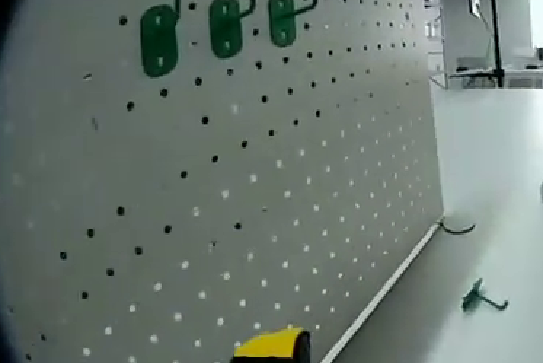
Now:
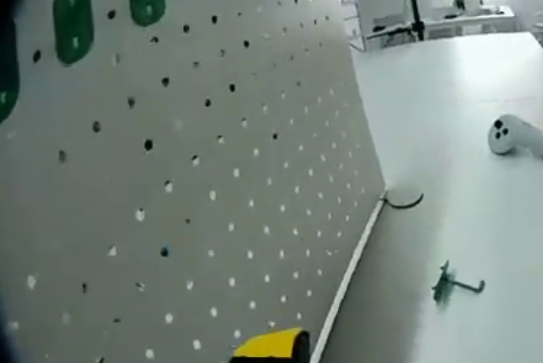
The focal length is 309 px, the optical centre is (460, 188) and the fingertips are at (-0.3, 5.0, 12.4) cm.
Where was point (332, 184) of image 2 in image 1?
[389, 207]
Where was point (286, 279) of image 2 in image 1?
[330, 276]
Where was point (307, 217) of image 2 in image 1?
[361, 231]
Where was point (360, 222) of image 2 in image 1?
[409, 242]
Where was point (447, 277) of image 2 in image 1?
[478, 292]
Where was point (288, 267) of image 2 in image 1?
[335, 267]
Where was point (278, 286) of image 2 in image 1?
[322, 280]
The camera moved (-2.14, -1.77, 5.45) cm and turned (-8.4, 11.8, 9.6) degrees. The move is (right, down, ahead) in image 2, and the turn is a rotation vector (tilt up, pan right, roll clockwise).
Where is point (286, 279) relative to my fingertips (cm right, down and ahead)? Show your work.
In image 1: (330, 276)
Lens distortion: too large to triangulate
Depth ≈ 21.3 cm
Right of the camera ≈ -14.1 cm
Down from the camera ≈ 7.3 cm
Offset = (right, down, depth) − fingertips = (-14.1, 7.3, 21.3) − (-0.3, 5.0, 12.4) = (-13.8, 2.3, 8.9) cm
Between the fingers? no
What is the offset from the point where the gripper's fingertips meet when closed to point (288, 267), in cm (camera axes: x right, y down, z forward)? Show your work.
In image 1: (335, 267)
Lens distortion: too large to triangulate
Depth ≈ 21.9 cm
Right of the camera ≈ -14.0 cm
Down from the camera ≈ 6.4 cm
Offset = (right, down, depth) − fingertips = (-14.0, 6.4, 21.9) − (-0.3, 5.0, 12.4) = (-13.7, 1.4, 9.5) cm
Between the fingers? no
